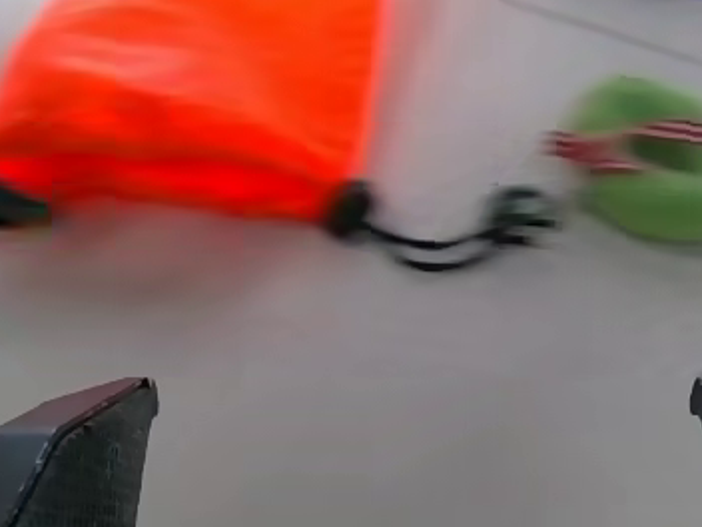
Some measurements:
- In terms of distance from the camera, does the spot at (138, 38) exceed the spot at (477, 12)?
A: No
B: Yes
- A
- In terms of distance from the camera, does the spot at (270, 128) exceed the spot at (336, 32)?
A: Yes
B: No
- B
- In terms of distance from the camera, does the spot at (393, 86) exceed the spot at (439, 278)?
A: No
B: Yes
- B
- The spot at (206, 186) closer than 10 centimetres to the lens?
A: Yes
B: No
- B
- How far apart are the spot at (439, 278) and the spot at (477, 12) in real space, point to point?
A: 17.0 centimetres
B: 7.5 centimetres
C: 25.6 centimetres
D: 11.3 centimetres
- A
- how far is the spot at (138, 38) from the spot at (393, 86) in real life
A: 9.7 centimetres
B: 44.1 centimetres
C: 4.5 centimetres
D: 20.6 centimetres
- A
- In the actual world, the spot at (270, 128) is how far from the spot at (336, 32)?
A: 3.9 centimetres
B: 15.2 centimetres
C: 7.7 centimetres
D: 2.0 centimetres
- C
